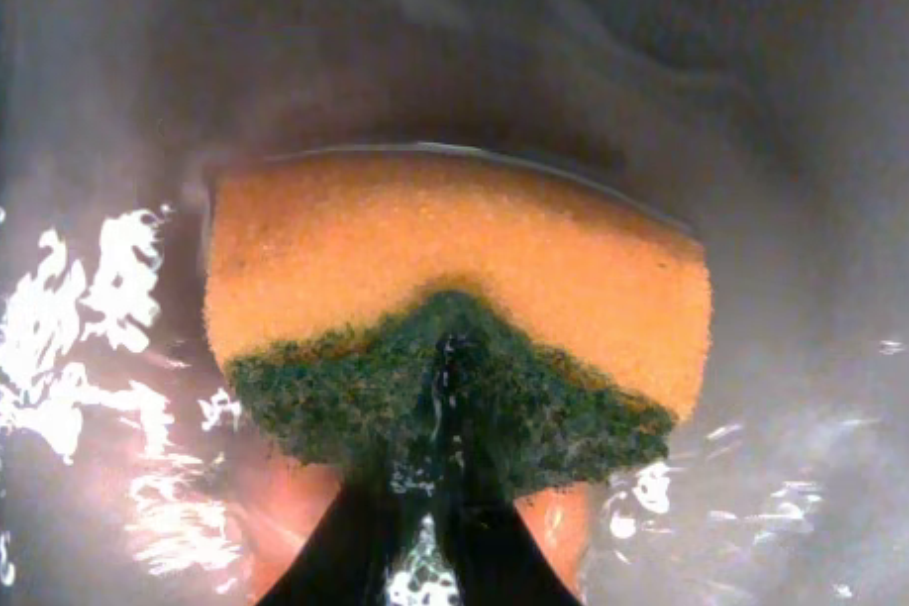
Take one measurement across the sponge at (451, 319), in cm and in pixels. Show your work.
Actual span ≈ 5.8 cm
Edges: (209, 280), (703, 361)
Span in pixels = √((703 − 209)² + (361 − 280)²) = 501 px
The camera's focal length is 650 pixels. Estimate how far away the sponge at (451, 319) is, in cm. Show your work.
Distance = focal length × actual span ÷ span in pixels = 650 × 5.8 ÷ 501 = 7.5 cm
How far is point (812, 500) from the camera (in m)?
0.105
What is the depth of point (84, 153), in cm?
7.9
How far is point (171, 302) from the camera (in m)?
0.087
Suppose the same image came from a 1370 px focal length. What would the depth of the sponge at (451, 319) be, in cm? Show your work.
Distance = focal length × actual span ÷ span in pixels = 1370 × 5.8 ÷ 501 = 15.9 cm
